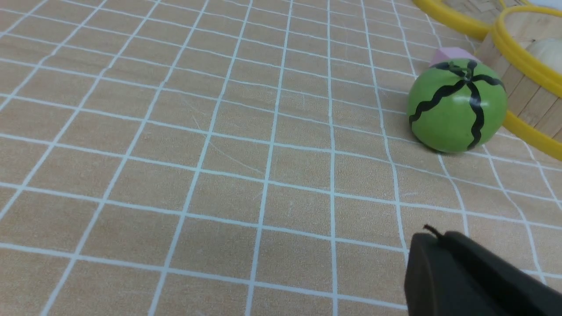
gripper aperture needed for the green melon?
7.2 centimeters
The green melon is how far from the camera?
29.2 centimeters
